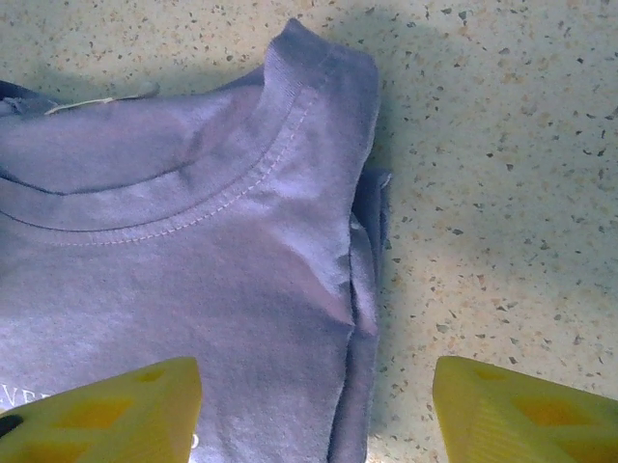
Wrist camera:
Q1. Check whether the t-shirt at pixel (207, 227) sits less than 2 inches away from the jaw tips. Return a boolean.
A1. False

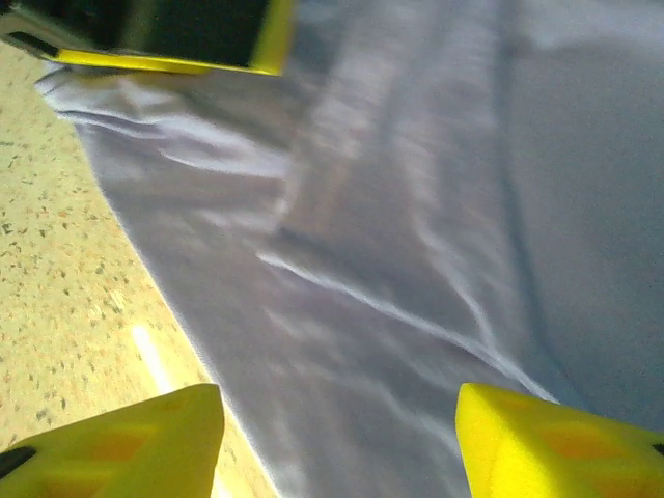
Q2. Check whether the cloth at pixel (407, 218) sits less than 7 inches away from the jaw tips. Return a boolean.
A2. True

